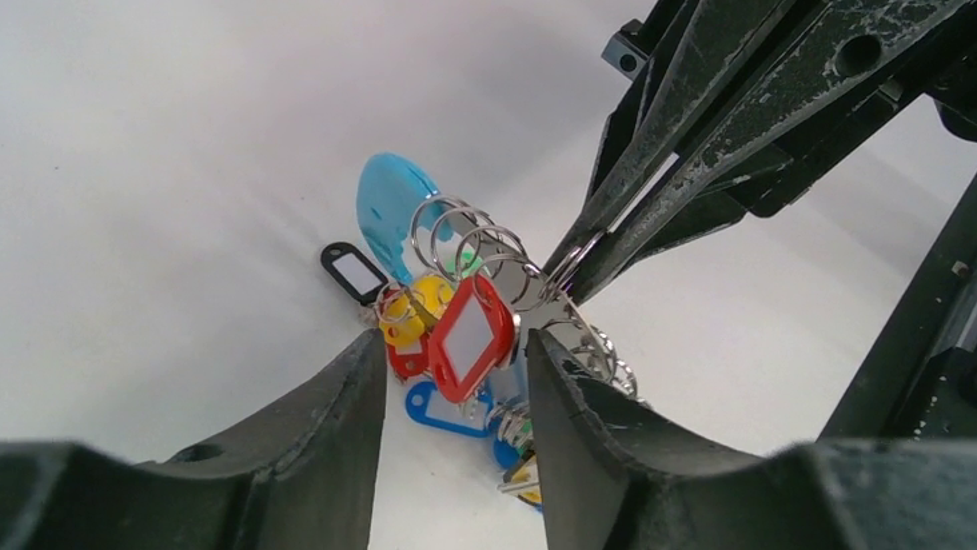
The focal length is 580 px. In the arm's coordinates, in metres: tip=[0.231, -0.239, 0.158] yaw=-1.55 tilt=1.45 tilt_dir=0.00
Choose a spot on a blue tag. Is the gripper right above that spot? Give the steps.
Blue tag: pixel (433, 411)
Where the gripper would land: (442, 384)
Offset right in the image ~ 0.009 m
Offset up in the image ~ 0.031 m (measured parallel to the ground, though from here the point appears below the landing spot)
Image right, in the arm's axes = (cos(yaw), sin(yaw)) = (cos(-1.55), sin(-1.55)) = (0.021, -1.000)
Image up, in the arm's axes = (-sin(yaw), cos(yaw)) = (1.000, 0.021)
Move = offset right * image right + offset up * image up = 0.009 * (0.021, -1.000) + 0.031 * (1.000, 0.021) = (0.031, -0.008) m
Target = tip + move = (0.231, -0.239) + (0.031, -0.008) = (0.262, -0.247) m
Distance to move = sqrt(0.031**2 + (-0.008)**2) = 0.032 m
Lined up (within 0.02 m)? 0.032 >= 0.02, so no
